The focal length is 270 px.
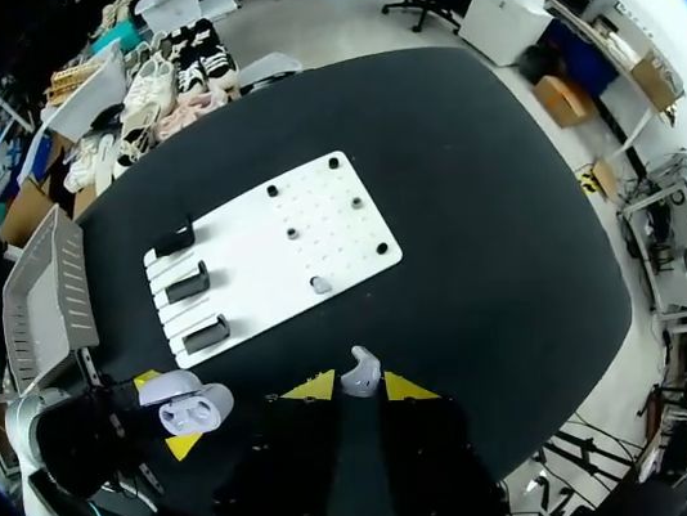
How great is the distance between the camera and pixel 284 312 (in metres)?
0.28

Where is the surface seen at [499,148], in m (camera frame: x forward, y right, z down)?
(0.348, 0.239, -0.174)

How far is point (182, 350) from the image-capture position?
0.892ft

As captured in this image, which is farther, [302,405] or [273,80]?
[273,80]

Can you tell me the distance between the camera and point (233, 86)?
670mm

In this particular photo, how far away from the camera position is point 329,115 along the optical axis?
351mm

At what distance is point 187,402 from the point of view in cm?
12.2

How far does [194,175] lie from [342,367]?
0.32 m

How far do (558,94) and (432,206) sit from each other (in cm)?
196.8

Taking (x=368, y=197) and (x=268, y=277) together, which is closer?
(x=268, y=277)

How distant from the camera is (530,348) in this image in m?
0.28

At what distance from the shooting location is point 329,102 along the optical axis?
35.8 centimetres

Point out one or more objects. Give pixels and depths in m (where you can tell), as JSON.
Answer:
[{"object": "small white earbud", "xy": [358, 367]}, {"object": "white board", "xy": [292, 250], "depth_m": 0.298}]

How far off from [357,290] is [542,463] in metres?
1.47

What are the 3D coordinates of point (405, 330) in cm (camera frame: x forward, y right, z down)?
(28.8, 6.9, 8.0)

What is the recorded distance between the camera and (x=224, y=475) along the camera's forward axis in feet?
0.79

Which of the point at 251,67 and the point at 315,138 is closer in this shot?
the point at 315,138

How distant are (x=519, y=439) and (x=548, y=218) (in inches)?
13.05
